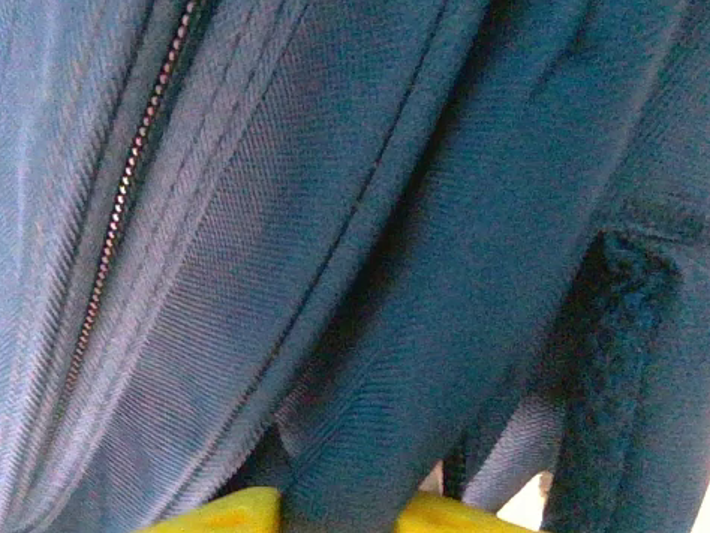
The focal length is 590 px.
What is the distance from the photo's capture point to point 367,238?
0.09 metres

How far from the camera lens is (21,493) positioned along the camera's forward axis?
0.12 meters

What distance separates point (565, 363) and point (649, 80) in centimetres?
4.7

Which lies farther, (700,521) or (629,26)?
(700,521)

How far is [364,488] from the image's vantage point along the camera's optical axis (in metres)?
0.08

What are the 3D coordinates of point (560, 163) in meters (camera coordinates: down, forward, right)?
(-0.014, 0.084, 0.029)

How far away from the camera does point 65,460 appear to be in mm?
123

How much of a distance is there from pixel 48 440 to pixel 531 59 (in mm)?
116

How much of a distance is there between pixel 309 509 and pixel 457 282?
3.9 cm

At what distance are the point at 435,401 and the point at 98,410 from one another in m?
0.07

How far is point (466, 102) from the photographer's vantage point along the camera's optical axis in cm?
8.5

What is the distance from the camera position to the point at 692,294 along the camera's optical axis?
3.60 inches

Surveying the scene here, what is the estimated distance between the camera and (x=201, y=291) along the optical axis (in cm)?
10.2

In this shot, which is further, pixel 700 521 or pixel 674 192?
pixel 700 521

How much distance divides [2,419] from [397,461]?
0.09 metres

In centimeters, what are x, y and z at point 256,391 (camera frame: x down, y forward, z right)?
(2.2, 10.2, -1.7)

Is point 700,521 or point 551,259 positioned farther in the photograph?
point 700,521

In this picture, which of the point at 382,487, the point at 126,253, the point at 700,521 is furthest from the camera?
the point at 700,521

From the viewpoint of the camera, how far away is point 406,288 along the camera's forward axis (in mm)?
88

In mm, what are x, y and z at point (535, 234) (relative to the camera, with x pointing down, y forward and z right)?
(-4, 85, 26)

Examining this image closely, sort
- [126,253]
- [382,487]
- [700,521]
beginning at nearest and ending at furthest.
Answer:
[382,487]
[126,253]
[700,521]

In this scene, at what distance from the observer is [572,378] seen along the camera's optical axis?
0.10 meters
